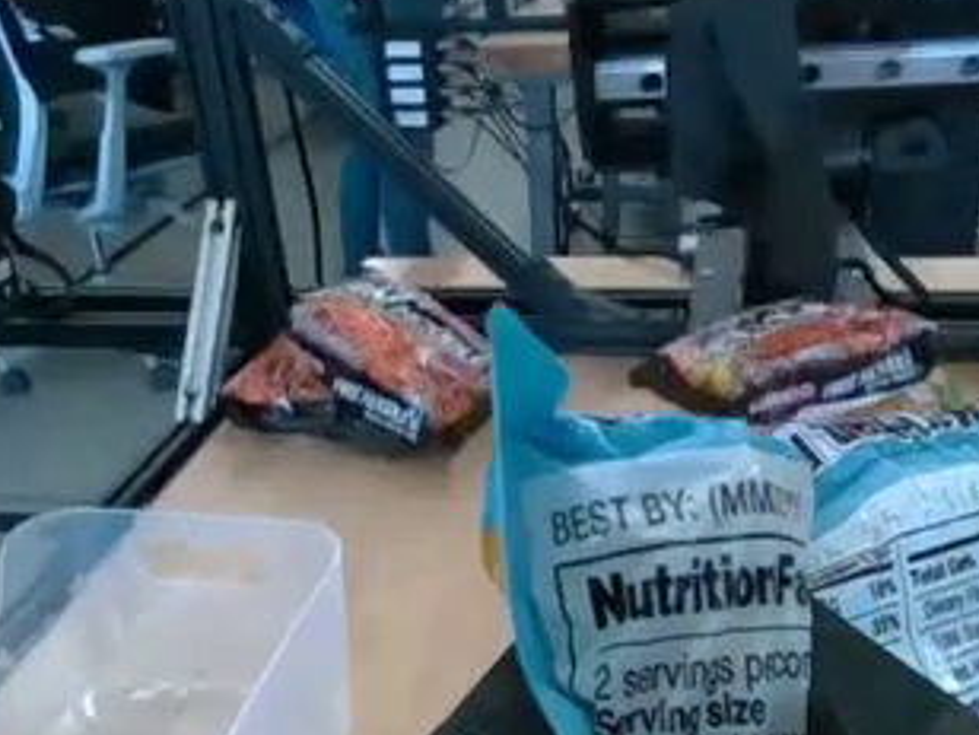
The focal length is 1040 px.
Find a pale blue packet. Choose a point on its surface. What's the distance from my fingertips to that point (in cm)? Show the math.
Where the fingertips would meet: at (643, 643), depth ~ 10.9 cm
Pale blue packet: at (653, 504), depth ~ 8.0 cm
Ahead = object depth - fingertip depth = 8.0 - 10.9 = -2.9 cm
Right of the fingertips ~ -0.2 cm
Down from the fingertips ~ -1.6 cm
Distance = sqrt(ahead**2 + right**2 + down**2) = sqrt((-2.9)**2 + (-0.2)**2 + (-1.6)**2) = 3.3 cm
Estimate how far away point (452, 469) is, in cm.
57.7
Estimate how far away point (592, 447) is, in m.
0.08
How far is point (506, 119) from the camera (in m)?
2.06
